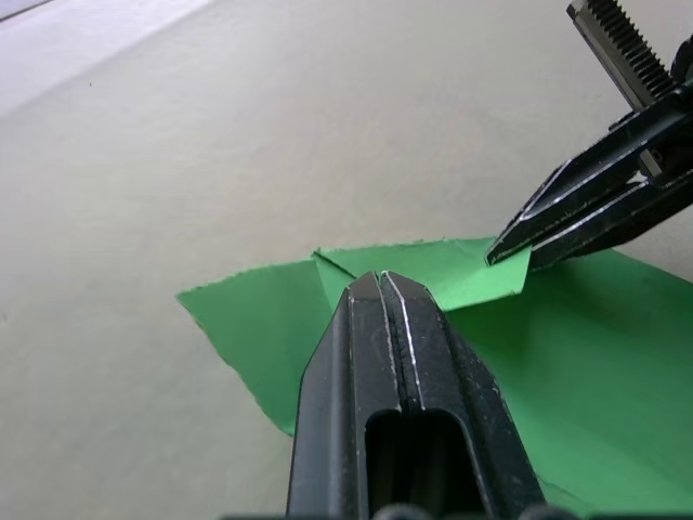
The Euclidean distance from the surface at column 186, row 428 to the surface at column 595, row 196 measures 134 millimeters.
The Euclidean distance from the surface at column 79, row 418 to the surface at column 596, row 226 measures 153 millimeters.
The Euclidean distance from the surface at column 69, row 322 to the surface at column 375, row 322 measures 101 millimeters.
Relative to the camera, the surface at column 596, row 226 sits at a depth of 127 millimeters.
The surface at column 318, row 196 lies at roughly 167 millimeters from the camera.
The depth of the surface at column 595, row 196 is 129 millimeters.
